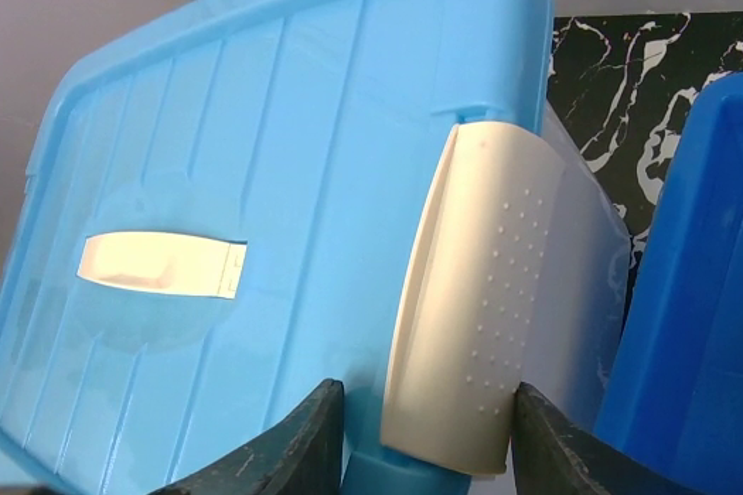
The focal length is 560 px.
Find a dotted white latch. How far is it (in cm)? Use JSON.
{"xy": [471, 277], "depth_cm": 12.7}
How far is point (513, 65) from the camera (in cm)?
13.9
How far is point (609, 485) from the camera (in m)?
0.078
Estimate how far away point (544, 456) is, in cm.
10.3
